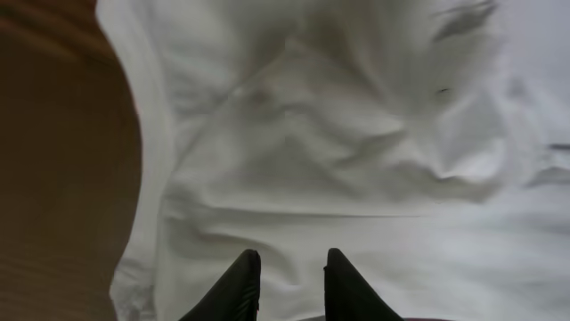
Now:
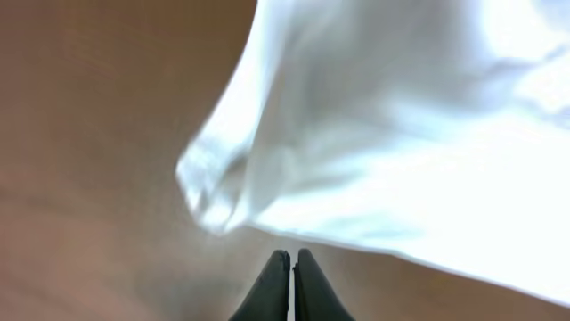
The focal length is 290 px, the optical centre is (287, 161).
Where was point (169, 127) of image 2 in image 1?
[80, 249]
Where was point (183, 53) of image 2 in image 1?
[83, 185]
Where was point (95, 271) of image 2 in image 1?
out of view
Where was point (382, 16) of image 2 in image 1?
[258, 139]
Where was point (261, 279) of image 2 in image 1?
on the gripper
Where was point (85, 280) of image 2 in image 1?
out of view
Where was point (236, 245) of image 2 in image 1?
out of view
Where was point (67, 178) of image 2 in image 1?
out of view
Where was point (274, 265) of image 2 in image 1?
on the gripper
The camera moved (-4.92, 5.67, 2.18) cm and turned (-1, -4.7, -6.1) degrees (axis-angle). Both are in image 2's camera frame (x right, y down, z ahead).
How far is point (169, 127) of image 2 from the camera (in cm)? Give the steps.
In image 1: (80, 249)
Lens distortion: small
Without the rotation = (80, 249) rotated by (1, 4.7, 6.1) degrees = (107, 219)
Parallax in y = 219 - 127 = 92 px
Pixels from centre = 219 - 161 = 58 px
Depth = (focal length * move down - pixels from centre * move ahead) / parallax = (290 * 5.67 - 58 * 2.18) / 92 = (1644.3 - 126.44) / 92 = 1517.86 / 92 = 16.5 cm
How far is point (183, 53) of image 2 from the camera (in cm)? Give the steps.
In image 1: (83, 185)
Lens distortion: small
Without the rotation = (83, 185) rotated by (1, 4.7, 6.1) degrees = (116, 159)
Parallax in y = 159 - 53 = 106 px
Pixels from centre = 159 - 161 = -2 px
Depth = (focal length * move down - pixels from centre * move ahead) / parallax = (290 * 5.67 - (-2) * 2.18) / 106 = (1644.3 - (-4.36)) / 106 = 1648.66 / 106 = 15.6 cm
